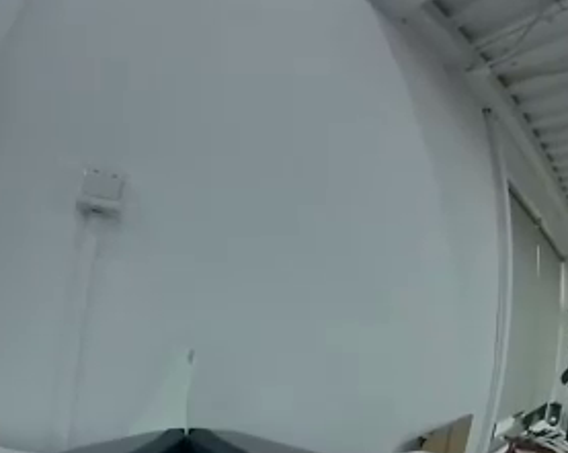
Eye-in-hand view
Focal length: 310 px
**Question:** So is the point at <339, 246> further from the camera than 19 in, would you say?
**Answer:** Yes

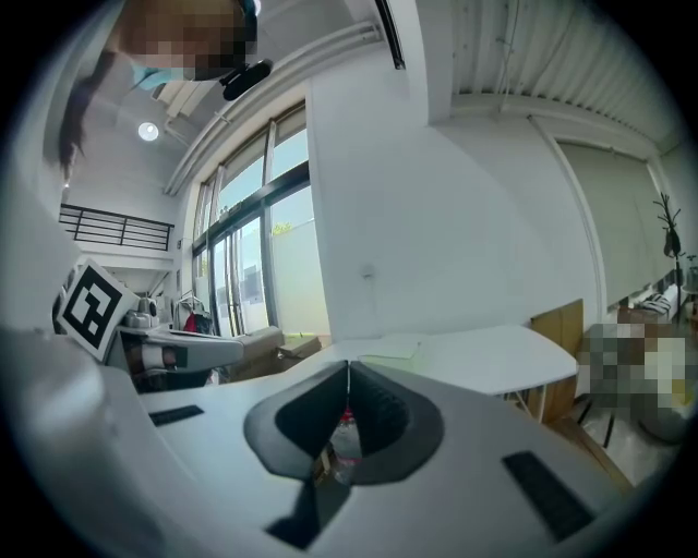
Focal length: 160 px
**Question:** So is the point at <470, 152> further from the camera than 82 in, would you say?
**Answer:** No

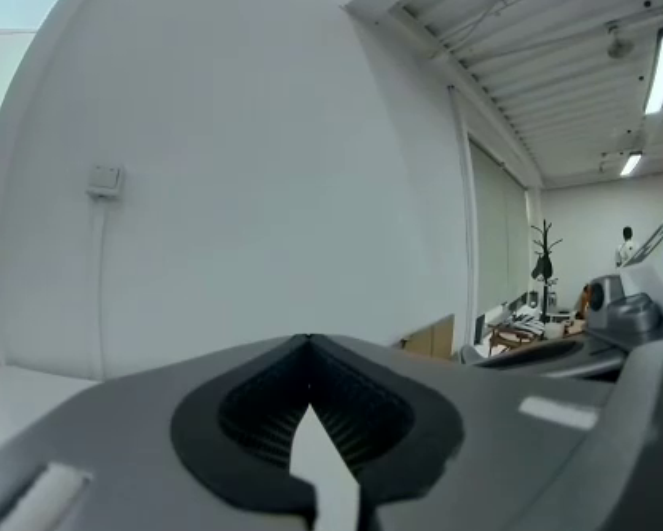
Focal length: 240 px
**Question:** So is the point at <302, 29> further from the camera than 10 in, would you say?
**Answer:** Yes

